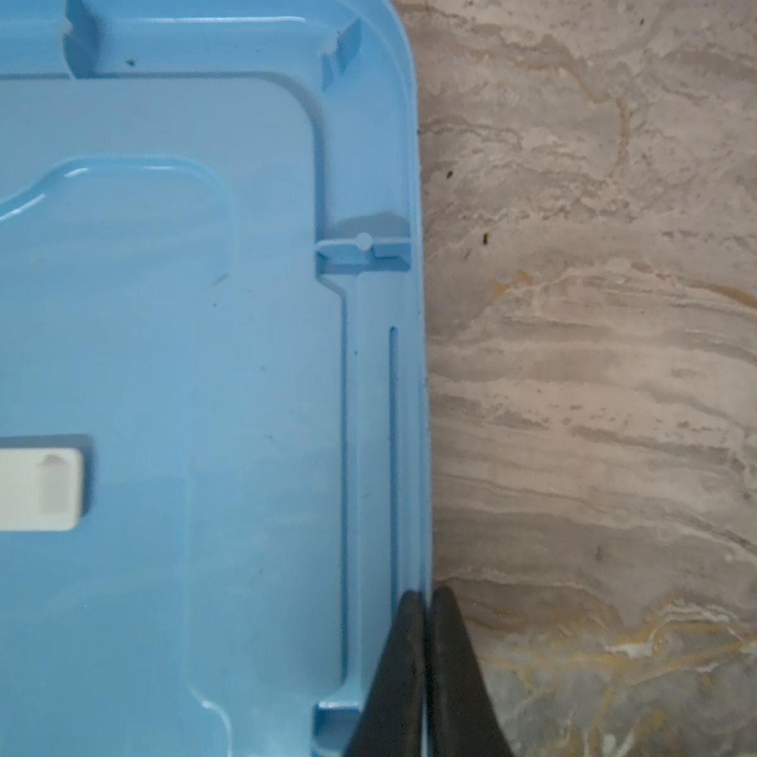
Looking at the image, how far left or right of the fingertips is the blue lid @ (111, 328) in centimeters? left 7.5 centimetres
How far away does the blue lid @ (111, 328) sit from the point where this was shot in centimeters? 10.4 centimetres
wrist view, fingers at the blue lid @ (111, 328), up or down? up
